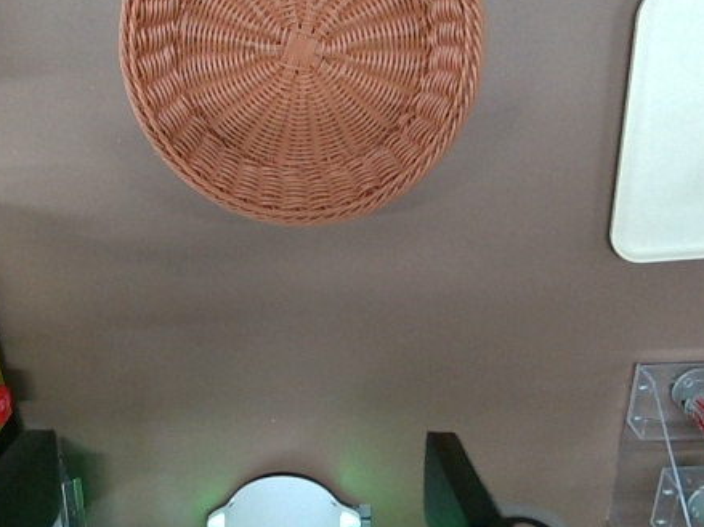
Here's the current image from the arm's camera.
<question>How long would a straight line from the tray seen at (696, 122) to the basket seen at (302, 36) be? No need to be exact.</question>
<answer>37 centimetres</answer>
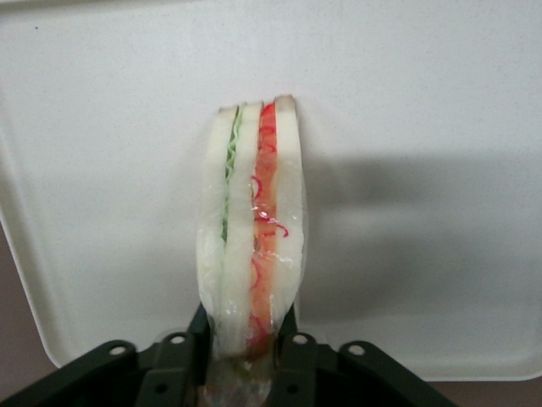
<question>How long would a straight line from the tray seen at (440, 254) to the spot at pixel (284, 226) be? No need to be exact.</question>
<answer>13 centimetres</answer>
